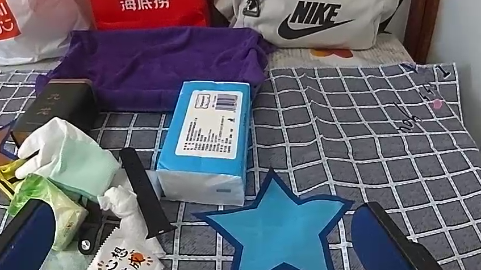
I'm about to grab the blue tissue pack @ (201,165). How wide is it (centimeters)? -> 8.8 centimeters.
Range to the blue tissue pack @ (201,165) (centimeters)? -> 35.1 centimeters.
